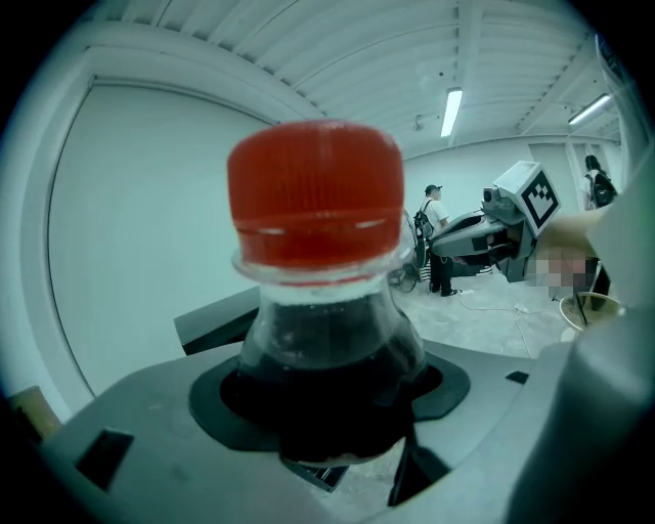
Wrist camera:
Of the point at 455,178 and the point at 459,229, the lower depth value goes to the point at 459,229.
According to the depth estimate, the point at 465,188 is 7.7 ft from the camera.
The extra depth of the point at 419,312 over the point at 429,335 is 1.4 ft.
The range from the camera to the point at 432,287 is 7.1 ft.
